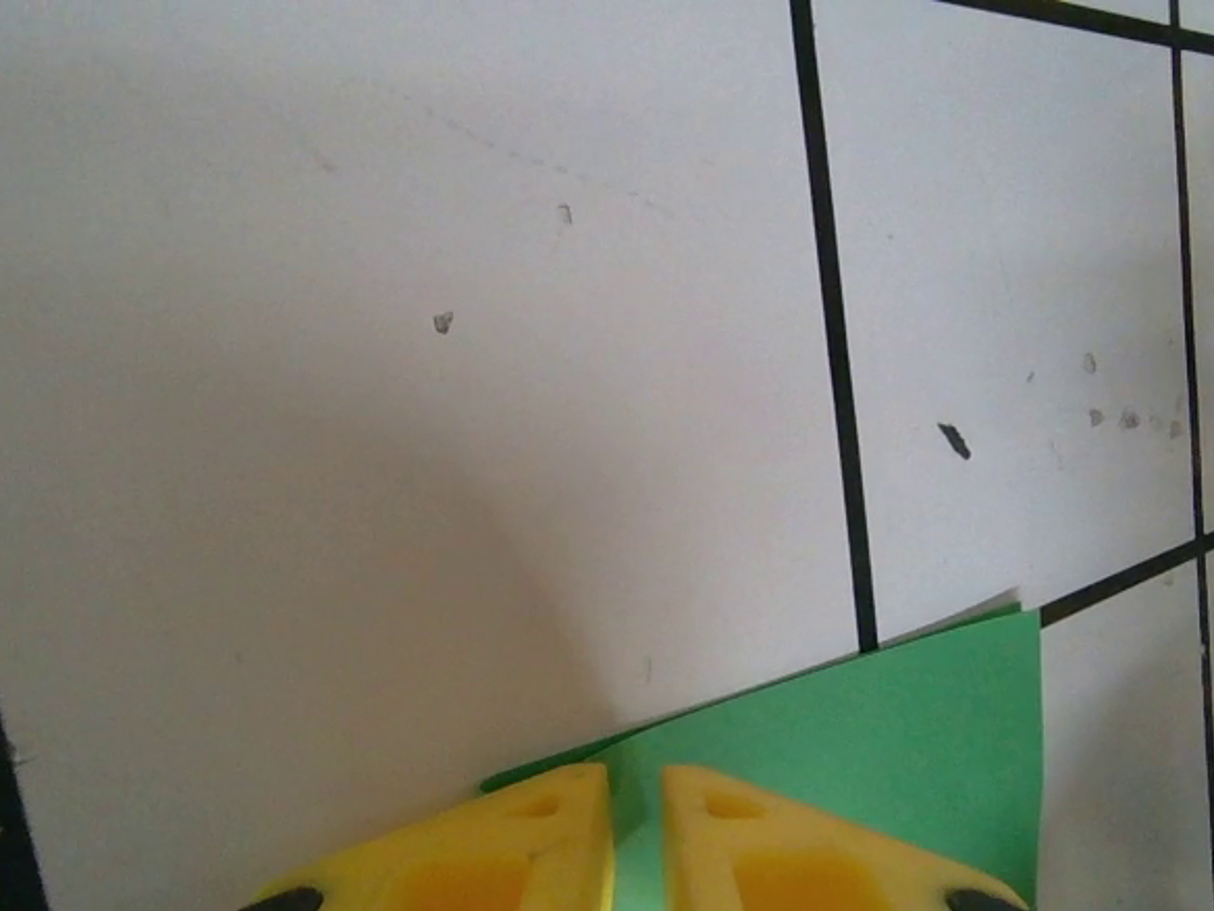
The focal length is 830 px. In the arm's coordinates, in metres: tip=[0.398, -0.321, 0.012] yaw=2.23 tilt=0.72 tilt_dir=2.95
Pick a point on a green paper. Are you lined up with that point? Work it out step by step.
Green paper: at (890, 729)
Going straight down, the gripper lands at: (618, 798)
Gap right in the image ≈ 0.047 m
Gap up in the image ≈ 0.000 m
Image right, in the arm's axes = (cos(yaw), sin(yaw)) = (cos(2.23), sin(2.23)) = (-0.612, 0.790)
Image up, in the arm's axes = (-sin(yaw), cos(yaw)) = (-0.790, -0.612)
Move = gap right · image right + gap up · image up = 0.047 · (-0.612, 0.790) + 0.000 · (-0.790, -0.612) = (-0.029, 0.037) m
New position = tip + move = (0.398, -0.321) + (-0.029, 0.037) = (0.369, -0.284) m
Length of the move = √((-0.029)² + 0.037²) = 0.047 m
Lined up (within 0.02 m)? 0.047 ≥ 0.02, so no
